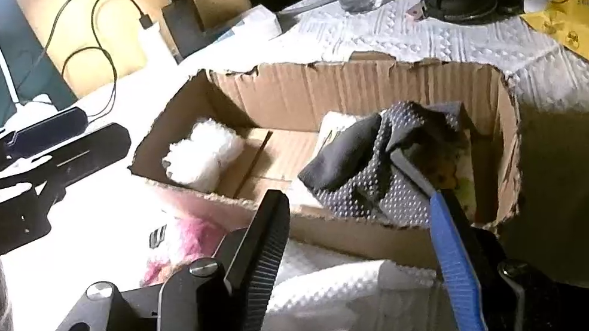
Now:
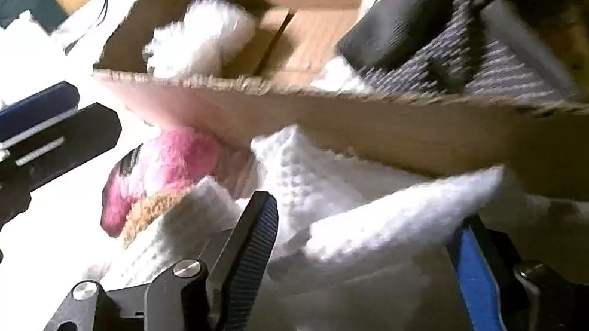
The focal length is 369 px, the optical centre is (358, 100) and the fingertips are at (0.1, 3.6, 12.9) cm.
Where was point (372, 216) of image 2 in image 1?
[322, 278]
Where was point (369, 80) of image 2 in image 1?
[318, 197]
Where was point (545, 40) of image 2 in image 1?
[427, 176]
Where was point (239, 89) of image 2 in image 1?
[235, 203]
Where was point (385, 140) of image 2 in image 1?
[327, 236]
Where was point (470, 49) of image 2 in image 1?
[379, 180]
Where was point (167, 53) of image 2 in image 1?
[180, 164]
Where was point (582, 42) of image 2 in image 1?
[465, 168]
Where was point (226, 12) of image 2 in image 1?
[223, 134]
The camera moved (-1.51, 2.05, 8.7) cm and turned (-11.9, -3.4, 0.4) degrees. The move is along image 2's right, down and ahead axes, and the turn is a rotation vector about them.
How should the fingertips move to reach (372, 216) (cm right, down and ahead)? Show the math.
Same point in image 1: (322, 278)
Lens distortion: too large to triangulate
Depth ≈ 10.6 cm
Right of the camera ≈ 0.4 cm
Down from the camera ≈ 3.5 cm
Offset = (right, down, depth) - fingertips = (0.4, 3.5, 10.6) - (0.1, 3.6, 12.9) = (0.3, -0.1, -2.3) cm
Is that point where the fingertips would close? yes
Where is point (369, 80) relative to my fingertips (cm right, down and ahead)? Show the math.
Same point in image 1: (318, 197)
Lens distortion: too large to triangulate
Depth ≈ 14.2 cm
Right of the camera = (x - centre x) · depth / focal length = (369 - 358) · 14.2 / 369 = 0.4 cm
Down from the camera = (y - centre y) · depth / focal length = (80 - 100) · 14.2 / 369 = -0.8 cm
Offset = (right, down, depth) - fingertips = (0.4, -0.8, 14.2) - (0.1, 3.6, 12.9) = (0.3, -4.4, 1.3) cm
Is that point where the fingertips would close? no
